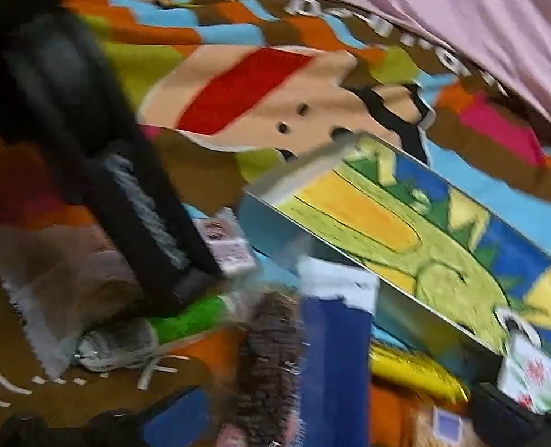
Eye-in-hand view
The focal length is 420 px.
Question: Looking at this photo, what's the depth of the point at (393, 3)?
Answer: Roughly 66.1 cm

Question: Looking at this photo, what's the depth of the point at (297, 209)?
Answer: Roughly 35.6 cm

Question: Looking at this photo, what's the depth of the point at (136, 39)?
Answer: Roughly 35.8 cm

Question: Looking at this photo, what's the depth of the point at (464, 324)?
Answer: Roughly 30.5 cm

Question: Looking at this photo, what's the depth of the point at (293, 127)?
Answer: Roughly 45.6 cm

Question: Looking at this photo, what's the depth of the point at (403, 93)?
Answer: Roughly 53.6 cm

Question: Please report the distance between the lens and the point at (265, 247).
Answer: Roughly 28.8 cm

